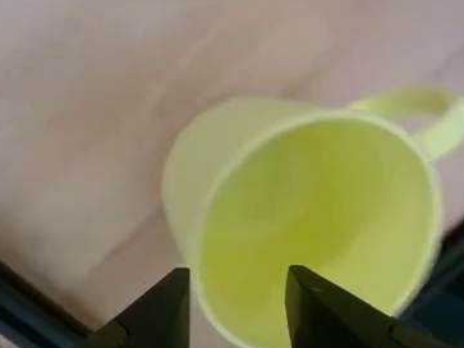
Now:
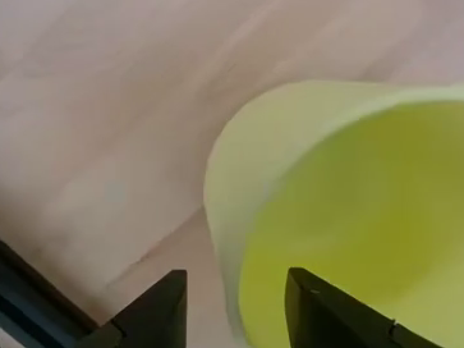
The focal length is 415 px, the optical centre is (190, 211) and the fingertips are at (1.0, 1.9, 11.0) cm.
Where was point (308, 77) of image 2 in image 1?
[242, 94]
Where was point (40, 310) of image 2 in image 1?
[21, 305]
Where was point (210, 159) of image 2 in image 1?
[163, 167]
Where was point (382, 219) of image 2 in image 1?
[309, 210]
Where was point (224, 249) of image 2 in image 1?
[185, 242]
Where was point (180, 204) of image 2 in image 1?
[140, 205]
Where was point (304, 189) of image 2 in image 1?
[245, 189]
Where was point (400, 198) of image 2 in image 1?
[321, 192]
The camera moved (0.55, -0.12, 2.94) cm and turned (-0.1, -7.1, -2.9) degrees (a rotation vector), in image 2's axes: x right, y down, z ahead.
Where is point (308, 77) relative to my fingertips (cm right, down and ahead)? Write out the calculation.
Same point in image 1: (242, 94)
Lens distortion: small
With the camera's turn undone = (242, 94) rotated by (0.1, 7.1, 2.9) degrees = (301, 95)
Disparity in y = 95 - 77 = 18 px
Pixels from centre = 95 - 211 = -116 px
Depth = (focal length * move down - pixels from centre * move ahead) / disparity = (415 * (-0.12) - (-116) * 2.94) / 18 = (-49.8 - (-341.04)) / 18 = 291.24 / 18 = 16.2 cm
Right of the camera = (x - centre x) * depth / focal length = (308 - 190) * 16.2 / 415 = 4.6 cm
Down from the camera = (y - centre y) * depth / focal length = (77 - 211) * 16.2 / 415 = -5.2 cm
From the fingertips = (right, down, depth) - fingertips = (4.6, -5.2, 16.2) - (1.0, 1.9, 11.0) = (3.6, -7.1, 5.2) cm
Between the fingers? no
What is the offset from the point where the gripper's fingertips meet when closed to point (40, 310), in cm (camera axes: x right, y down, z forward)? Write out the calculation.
Same point in image 1: (21, 305)
Lens distortion: small
With the camera's turn undone = (21, 305) rotated by (0.1, 7.1, 2.9) degrees = (74, 293)
Disparity in x = 74 - 40 = 34 px
Pixels from centre = 74 - 190 = -116 px
Depth = (focal length * move right - pixels from centre * move ahead) / disparity = (415 * 0.55 - (-116) * 2.94) / 34 = (228.25 - (-341.04)) / 34 = 569.29 / 34 = 16.7 cm
Right of the camera = (x - centre x) * depth / focal length = (40 - 190) * 16.7 / 415 = -6.0 cm
Down from the camera = (y - centre y) * depth / focal length = (310 - 211) * 16.7 / 415 = 4.0 cm
From the fingertips = (right, down, depth) - fingertips = (-6.0, 4.0, 16.7) - (1.0, 1.9, 11.0) = (-7.0, 2.1, 5.7) cm
Between the fingers? no
